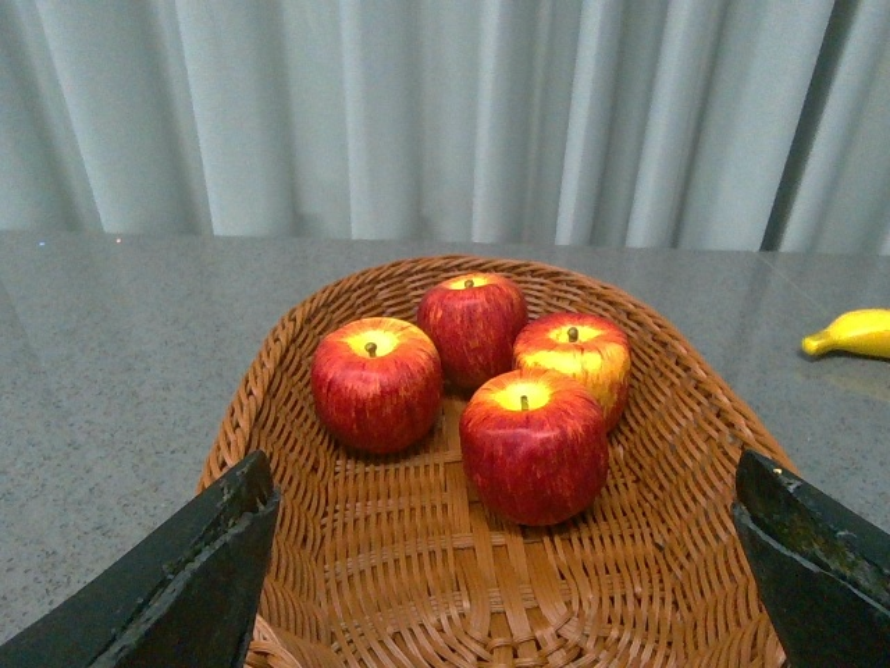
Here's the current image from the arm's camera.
one of the sorted apples width ... 2.6 inches
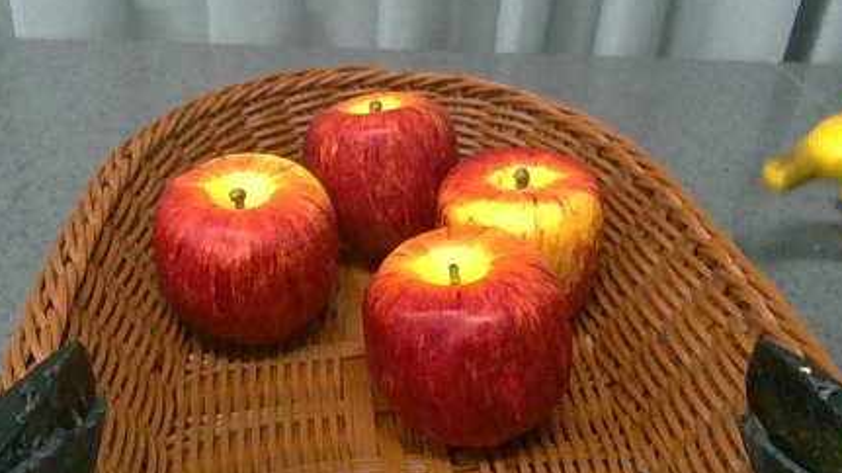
the apples width ... 2.6 inches
